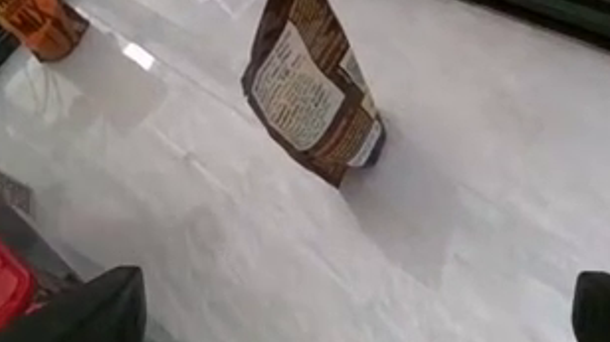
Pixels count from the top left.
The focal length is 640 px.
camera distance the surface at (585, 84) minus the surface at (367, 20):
-10.3cm
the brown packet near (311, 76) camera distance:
32.6cm
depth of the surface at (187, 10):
54.9cm
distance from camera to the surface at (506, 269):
30.2cm
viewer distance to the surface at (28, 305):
33.3cm
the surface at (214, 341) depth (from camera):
36.1cm
